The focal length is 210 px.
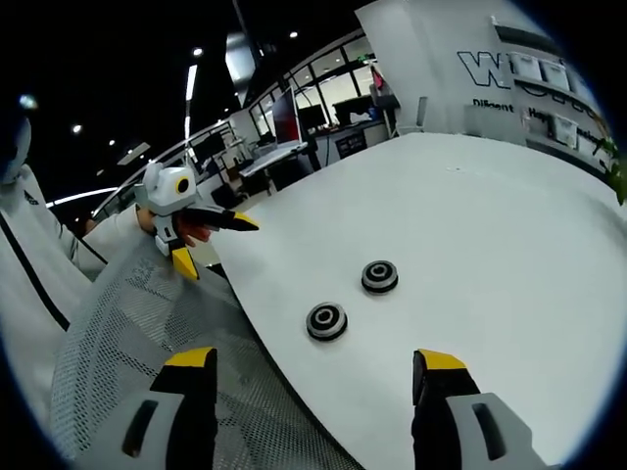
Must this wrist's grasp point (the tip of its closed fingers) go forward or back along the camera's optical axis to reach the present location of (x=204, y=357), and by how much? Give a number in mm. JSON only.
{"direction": "back", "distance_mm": 37}

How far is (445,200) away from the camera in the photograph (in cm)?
32.2

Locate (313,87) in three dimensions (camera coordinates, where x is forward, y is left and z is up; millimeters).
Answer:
(3040, 45, 3055)

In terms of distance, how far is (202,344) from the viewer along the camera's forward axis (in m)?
0.19

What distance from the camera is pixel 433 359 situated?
0.08m

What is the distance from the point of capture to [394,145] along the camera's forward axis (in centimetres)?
73.2

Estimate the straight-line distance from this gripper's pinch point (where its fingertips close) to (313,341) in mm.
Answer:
94

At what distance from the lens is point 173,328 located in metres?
0.17

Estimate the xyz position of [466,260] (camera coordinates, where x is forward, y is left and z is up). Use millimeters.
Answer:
(212, -189, -14)

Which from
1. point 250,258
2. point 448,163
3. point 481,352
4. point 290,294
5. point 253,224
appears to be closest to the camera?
point 481,352

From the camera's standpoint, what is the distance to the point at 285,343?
0.719ft

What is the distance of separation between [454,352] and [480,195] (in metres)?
0.31

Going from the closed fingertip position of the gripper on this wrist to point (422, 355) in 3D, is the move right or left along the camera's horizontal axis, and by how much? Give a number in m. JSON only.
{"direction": "right", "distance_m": 0.053}

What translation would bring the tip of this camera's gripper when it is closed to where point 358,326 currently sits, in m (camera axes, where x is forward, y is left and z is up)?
(0.081, -0.040, -0.020)

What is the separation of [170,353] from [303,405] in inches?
5.54

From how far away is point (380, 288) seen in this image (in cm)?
22.3

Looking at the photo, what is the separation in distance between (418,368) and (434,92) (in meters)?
2.21

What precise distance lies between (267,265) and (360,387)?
0.821ft

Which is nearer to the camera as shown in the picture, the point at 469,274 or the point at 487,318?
the point at 487,318

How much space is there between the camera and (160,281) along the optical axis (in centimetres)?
21.4

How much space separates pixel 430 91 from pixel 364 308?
2.16 m

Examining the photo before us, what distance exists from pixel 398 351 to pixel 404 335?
1.8cm

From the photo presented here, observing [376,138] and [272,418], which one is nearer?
[272,418]

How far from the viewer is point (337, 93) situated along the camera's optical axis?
9.347ft

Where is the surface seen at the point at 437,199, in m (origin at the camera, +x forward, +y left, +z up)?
(0.333, -0.226, 0.094)

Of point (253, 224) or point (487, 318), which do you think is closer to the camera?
point (487, 318)

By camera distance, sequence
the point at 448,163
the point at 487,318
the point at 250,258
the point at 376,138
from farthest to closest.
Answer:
the point at 376,138, the point at 448,163, the point at 250,258, the point at 487,318
